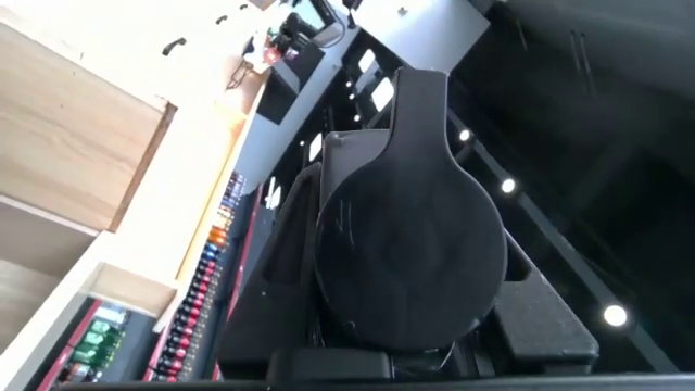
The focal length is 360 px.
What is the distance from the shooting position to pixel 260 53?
152.5 centimetres
